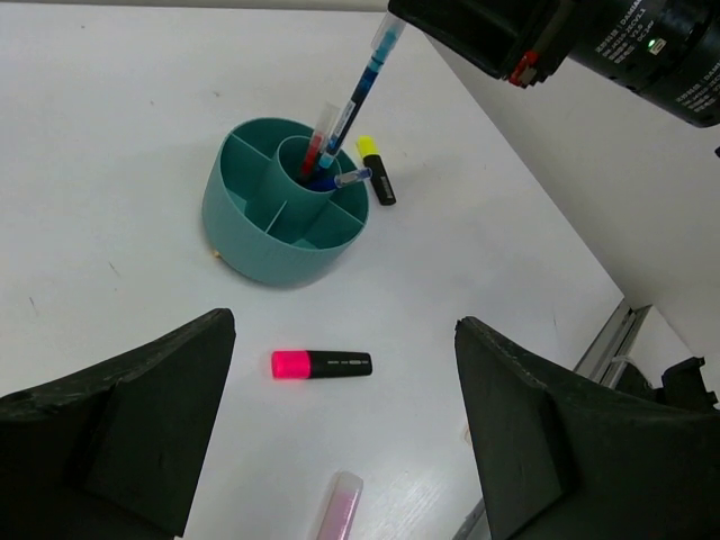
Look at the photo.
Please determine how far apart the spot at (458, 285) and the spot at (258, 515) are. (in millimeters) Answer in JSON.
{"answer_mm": 369}
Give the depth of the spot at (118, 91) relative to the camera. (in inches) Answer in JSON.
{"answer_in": 18.3}
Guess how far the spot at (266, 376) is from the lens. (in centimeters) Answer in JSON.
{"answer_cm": 40.7}
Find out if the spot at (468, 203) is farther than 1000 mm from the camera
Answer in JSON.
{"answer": false}
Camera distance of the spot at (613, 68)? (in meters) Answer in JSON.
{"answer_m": 0.249}
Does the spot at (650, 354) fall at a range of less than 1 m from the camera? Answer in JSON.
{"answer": true}
